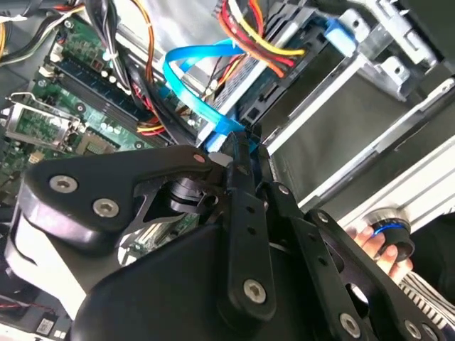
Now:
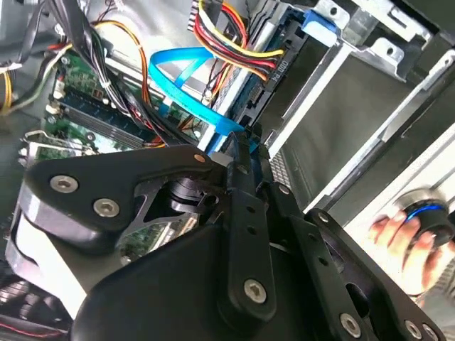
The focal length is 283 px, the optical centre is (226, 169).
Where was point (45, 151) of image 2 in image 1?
[29, 115]
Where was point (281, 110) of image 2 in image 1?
[288, 109]
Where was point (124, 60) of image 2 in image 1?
[130, 36]
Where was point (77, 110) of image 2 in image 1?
[73, 77]
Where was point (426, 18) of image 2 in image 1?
[436, 45]
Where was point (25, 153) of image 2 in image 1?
[7, 113]
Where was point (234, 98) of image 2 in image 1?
[245, 91]
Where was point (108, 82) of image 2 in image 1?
[115, 54]
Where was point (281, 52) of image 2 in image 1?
[302, 52]
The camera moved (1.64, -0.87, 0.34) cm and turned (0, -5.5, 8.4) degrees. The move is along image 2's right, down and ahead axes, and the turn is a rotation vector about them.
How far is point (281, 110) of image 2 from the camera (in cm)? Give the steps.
Same point in image 1: (288, 109)
Lens distortion: small
Without the rotation = (288, 109) rotated by (0, 5.5, -8.4) degrees = (307, 97)
Shift in x = 307 - 281 = 26 px
Pixels from centre = 307 - 226 = 81 px
Depth = (focal length × move right - pixels from centre × move ahead) / shift = (283 × 1.64 - 81 × 0.34) / 26 = (464.12 - 27.54) / 26 = 436.58 / 26 = 16.8 cm
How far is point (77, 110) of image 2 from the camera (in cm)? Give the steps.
Same point in image 1: (73, 77)
Lens distortion: small
Without the rotation = (73, 77) rotated by (0, 5.5, -8.4) degrees = (95, 102)
Shift in x = 95 - 77 = 18 px
Pixels from centre = 95 - 226 = -131 px
Depth = (focal length × move right - pixels from centre × move ahead) / shift = (283 × 1.64 - (-131) × 0.34) / 18 = (464.12 - (-44.54)) / 18 = 508.66 / 18 = 28.3 cm
